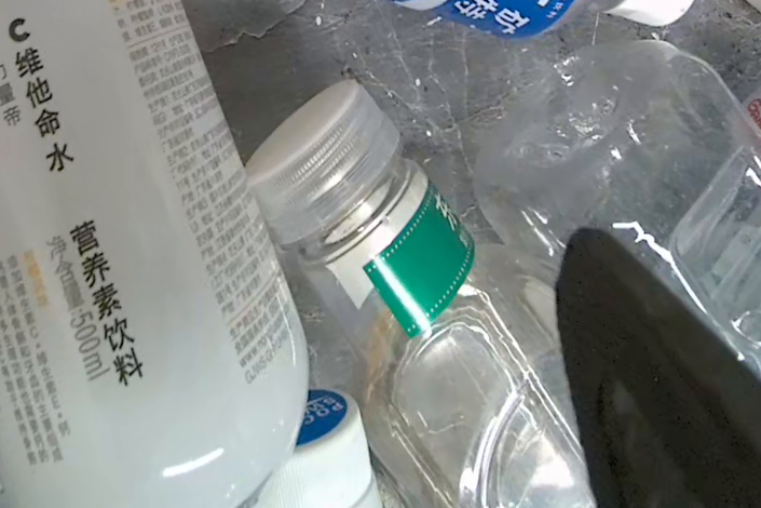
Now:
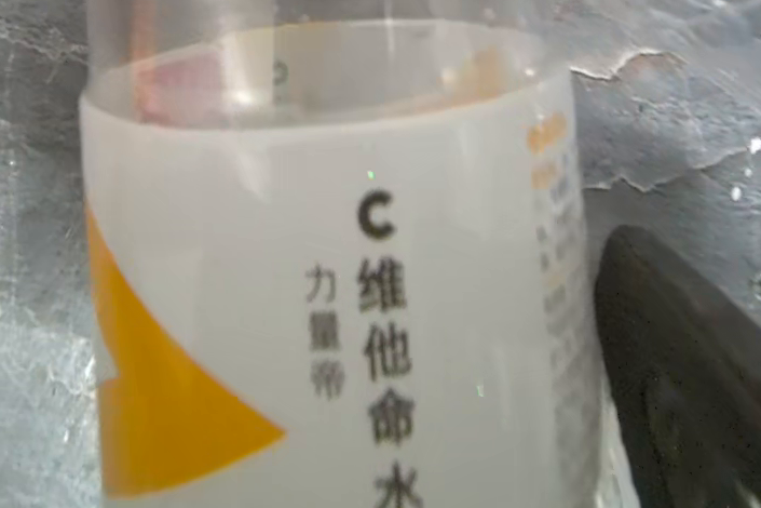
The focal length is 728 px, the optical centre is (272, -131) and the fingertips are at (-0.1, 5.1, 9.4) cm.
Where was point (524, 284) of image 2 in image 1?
[111, 44]
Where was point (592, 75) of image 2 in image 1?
out of view
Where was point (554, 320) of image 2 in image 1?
[140, 63]
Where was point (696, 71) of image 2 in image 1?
out of view
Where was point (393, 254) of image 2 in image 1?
[31, 45]
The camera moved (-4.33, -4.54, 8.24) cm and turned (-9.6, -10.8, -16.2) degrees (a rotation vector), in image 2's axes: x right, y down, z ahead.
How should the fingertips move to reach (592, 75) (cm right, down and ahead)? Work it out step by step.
Same point in image 1: out of view, so can't triangulate
Depth by eye: about 14.3 cm
Right of the camera: about 6.3 cm
Down from the camera: about 3.8 cm
Offset = (right, down, depth) - fingertips = (6.3, 3.8, 14.3) - (-0.1, 5.1, 9.4) = (6.4, -1.3, 4.9) cm
Between the fingers? no
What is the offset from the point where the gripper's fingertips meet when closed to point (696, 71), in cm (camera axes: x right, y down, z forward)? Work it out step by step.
Same point in image 1: out of view, so can't triangulate
Depth by eye: about 14.5 cm
Right of the camera: about 8.5 cm
Down from the camera: about 3.8 cm
Offset = (right, down, depth) - fingertips = (8.5, 3.8, 14.5) - (-0.1, 5.1, 9.4) = (8.6, -1.3, 5.1) cm
Between the fingers? no
